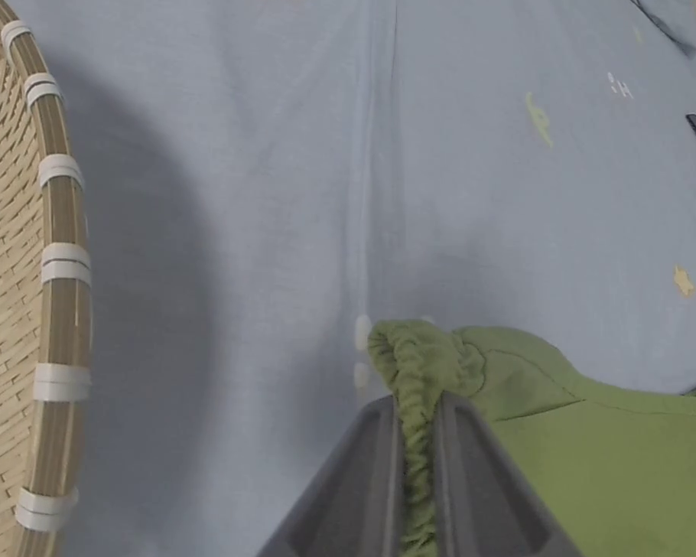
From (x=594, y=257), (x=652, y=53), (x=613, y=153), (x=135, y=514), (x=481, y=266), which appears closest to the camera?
(x=135, y=514)

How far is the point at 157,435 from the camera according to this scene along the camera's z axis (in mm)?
153

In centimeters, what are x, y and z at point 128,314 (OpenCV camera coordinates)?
(-9.1, 1.7, 15.9)

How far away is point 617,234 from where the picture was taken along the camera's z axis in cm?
28.3

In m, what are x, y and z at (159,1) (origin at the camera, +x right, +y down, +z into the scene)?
(-0.118, -0.155, 0.190)

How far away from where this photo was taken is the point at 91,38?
0.564ft

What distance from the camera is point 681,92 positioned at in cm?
45.1

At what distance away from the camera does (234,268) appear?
0.178 m

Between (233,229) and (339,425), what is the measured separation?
0.328 feet

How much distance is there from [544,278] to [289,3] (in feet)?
0.817

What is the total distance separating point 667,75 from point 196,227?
2.286 feet

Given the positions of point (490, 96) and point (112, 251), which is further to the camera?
point (490, 96)

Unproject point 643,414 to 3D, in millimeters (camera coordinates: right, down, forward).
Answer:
(187, 98, 214)

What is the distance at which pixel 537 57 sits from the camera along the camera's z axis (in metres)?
0.306

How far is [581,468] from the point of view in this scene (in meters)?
0.185

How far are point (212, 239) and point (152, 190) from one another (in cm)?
3.5

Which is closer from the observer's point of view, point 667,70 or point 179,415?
point 179,415

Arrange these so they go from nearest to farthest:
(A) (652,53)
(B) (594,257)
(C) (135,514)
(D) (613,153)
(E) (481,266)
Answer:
(C) (135,514) → (E) (481,266) → (B) (594,257) → (D) (613,153) → (A) (652,53)

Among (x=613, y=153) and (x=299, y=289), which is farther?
(x=613, y=153)

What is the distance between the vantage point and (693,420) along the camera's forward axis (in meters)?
0.231

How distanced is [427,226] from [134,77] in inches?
6.93

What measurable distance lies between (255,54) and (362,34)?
3.13 inches

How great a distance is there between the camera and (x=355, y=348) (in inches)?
7.41
